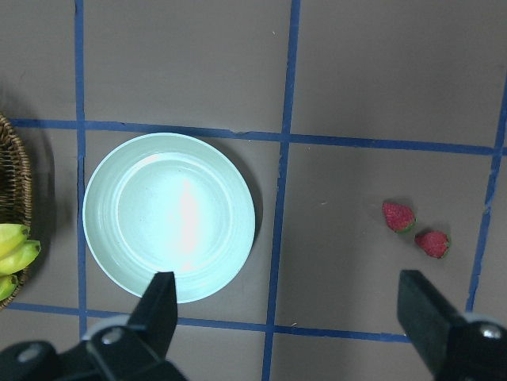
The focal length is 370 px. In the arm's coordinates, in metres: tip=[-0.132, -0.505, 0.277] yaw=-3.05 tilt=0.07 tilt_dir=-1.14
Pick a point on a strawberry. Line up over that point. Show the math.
Strawberry: at (400, 218)
Where the gripper would land: (280, 189)
Gap right in the image ≈ 0.130 m
Gap up in the image ≈ -0.030 m
Image right, in the arm's axes = (cos(yaw), sin(yaw)) = (cos(-3.05), sin(-3.05)) = (-0.996, -0.091)
Image up, in the arm's axes = (-sin(yaw), cos(yaw)) = (0.091, -0.996)
Move = gap right * image right + gap up * image up = 0.130 * (-0.996, -0.091) + (-0.030) * (0.091, -0.996) = (-0.132, 0.018) m
Target = tip + move = (-0.132, -0.505) + (-0.132, 0.018) = (-0.264, -0.487) m
Length of the move = sqrt((-0.132)^2 + 0.018^2) = 0.133 m
Lined up before the move (within 0.02 m)? 0.133 >= 0.02, so no
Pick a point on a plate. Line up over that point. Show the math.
Plate: at (168, 205)
Where the gripper would land: (280, 189)
Gap right in the image ≈ -0.131 m
Gap up in the image ≈ -0.018 m
Image right, in the arm's axes = (cos(yaw), sin(yaw)) = (cos(-3.05), sin(-3.05)) = (-0.996, -0.091)
Image up, in the arm's axes = (-sin(yaw), cos(yaw)) = (0.091, -0.996)
Move = gap right * image right + gap up * image up = -0.131 * (-0.996, -0.091) + (-0.018) * (0.091, -0.996) = (0.129, 0.030) m
Target = tip + move = (-0.132, -0.505) + (0.129, 0.030) = (-0.003, -0.475) m
Length of the move = sqrt(0.129^2 + 0.030^2) = 0.132 m
Lined up before the move (within 0.02 m)? 0.132 >= 0.02, so no
